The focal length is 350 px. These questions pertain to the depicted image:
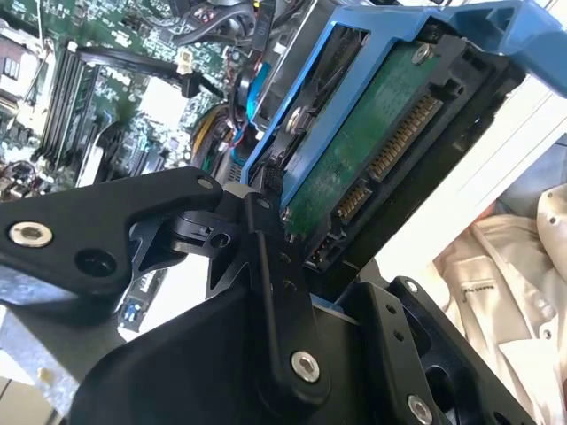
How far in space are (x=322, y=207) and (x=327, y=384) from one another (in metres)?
0.06

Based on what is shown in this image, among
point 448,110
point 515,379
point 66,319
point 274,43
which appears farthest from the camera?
point 515,379

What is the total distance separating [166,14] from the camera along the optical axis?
35.1 cm

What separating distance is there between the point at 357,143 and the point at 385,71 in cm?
2.4

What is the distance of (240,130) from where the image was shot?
1.087 ft

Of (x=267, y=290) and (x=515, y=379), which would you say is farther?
(x=515, y=379)

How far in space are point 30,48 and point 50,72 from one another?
0.086ft

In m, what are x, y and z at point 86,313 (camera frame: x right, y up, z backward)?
(-0.035, -0.018, -0.062)

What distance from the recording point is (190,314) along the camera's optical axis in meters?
0.07

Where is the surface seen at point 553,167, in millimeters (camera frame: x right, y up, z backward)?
(551, 89, -705)

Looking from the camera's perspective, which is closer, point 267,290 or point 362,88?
point 267,290

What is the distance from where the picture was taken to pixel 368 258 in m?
0.10

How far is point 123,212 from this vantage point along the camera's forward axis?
7.9 centimetres

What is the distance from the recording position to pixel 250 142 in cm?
34.8

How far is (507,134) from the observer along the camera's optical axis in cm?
44.1

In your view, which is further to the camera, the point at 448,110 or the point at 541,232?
the point at 541,232

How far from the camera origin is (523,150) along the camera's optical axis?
0.45 m

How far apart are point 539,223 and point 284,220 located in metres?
0.77

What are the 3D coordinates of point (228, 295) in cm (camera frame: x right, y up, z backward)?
(-1.2, -1.9, -8.1)

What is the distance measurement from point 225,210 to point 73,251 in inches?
2.10

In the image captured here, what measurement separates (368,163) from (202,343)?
0.06 metres

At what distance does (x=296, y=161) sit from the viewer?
14.1 cm

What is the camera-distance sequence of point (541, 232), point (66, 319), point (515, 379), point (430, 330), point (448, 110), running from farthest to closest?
point (541, 232), point (515, 379), point (430, 330), point (448, 110), point (66, 319)
